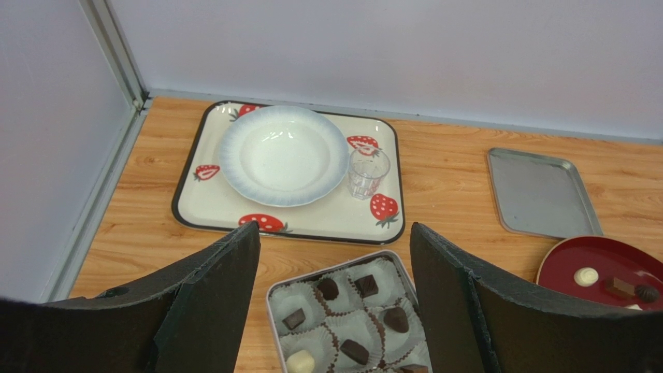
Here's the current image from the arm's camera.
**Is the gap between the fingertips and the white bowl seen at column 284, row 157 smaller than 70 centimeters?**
Yep

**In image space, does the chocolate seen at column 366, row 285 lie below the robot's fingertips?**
Yep

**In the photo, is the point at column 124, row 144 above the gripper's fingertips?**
Yep

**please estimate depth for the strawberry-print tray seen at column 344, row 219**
~53.5 centimeters

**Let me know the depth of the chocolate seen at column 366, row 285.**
~45.1 centimeters

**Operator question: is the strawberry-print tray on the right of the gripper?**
Yep

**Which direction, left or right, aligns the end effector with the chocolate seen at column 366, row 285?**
Right

